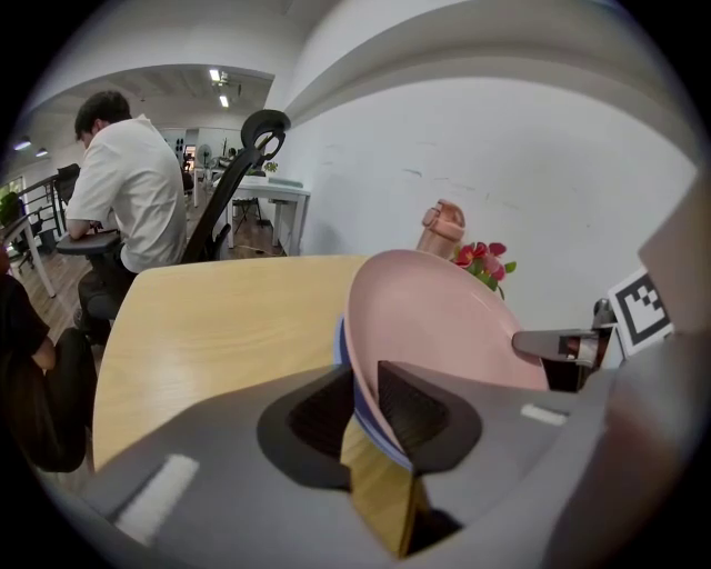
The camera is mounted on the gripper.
nearer the camera, the surface at x=243, y=250 or the surface at x=476, y=255 = The surface at x=476, y=255
camera range to the surface at x=330, y=317 = 215 mm
the surface at x=434, y=218 camera distance = 292 mm
direct distance the surface at x=359, y=235–the surface at x=476, y=255 = 499 mm
lens-to-surface at x=420, y=143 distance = 396 mm
more distant of the surface at x=359, y=235 / the surface at x=286, y=247 = The surface at x=286, y=247
